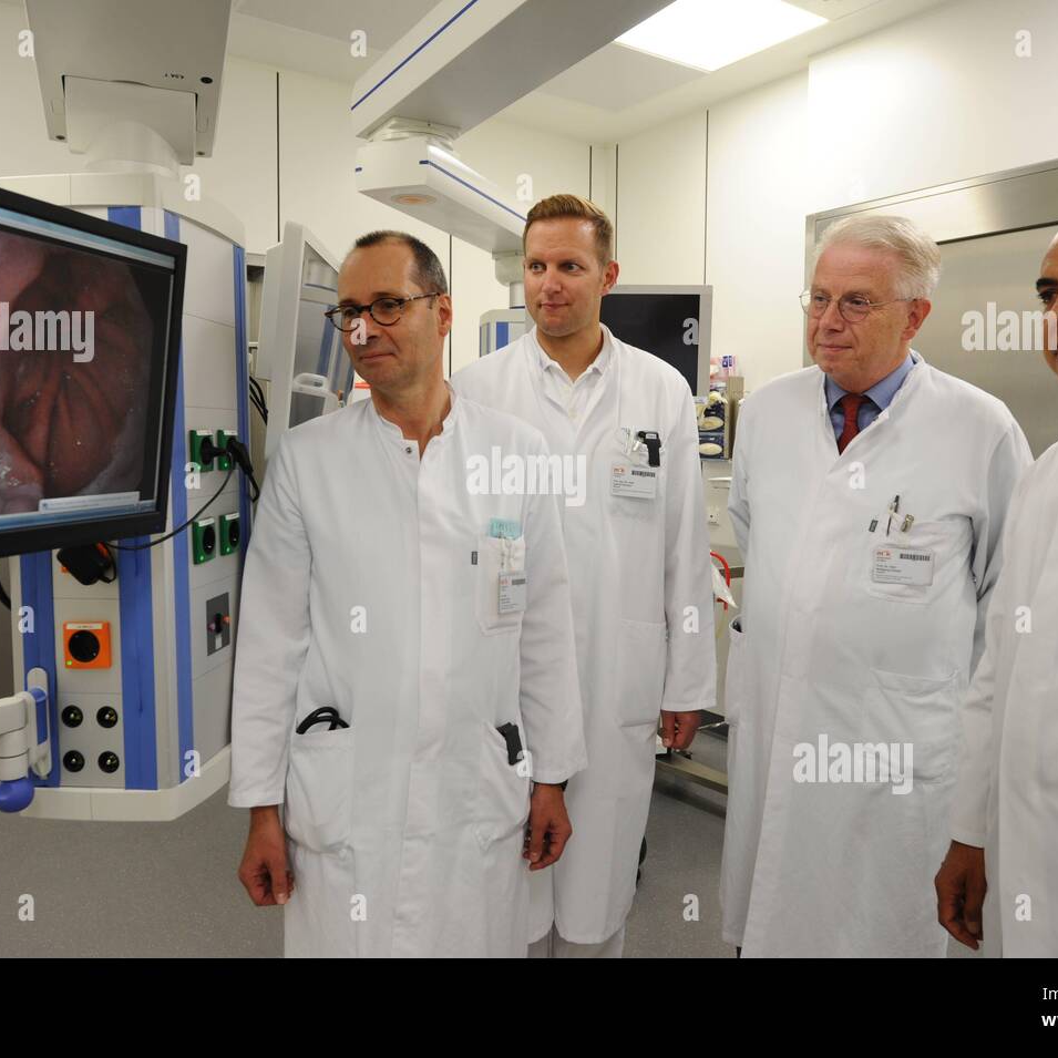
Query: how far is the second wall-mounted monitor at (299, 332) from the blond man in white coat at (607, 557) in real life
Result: about 0.6 m
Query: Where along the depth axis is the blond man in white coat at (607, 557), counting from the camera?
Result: about 1.7 m
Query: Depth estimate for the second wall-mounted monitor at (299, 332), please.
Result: about 1.6 m
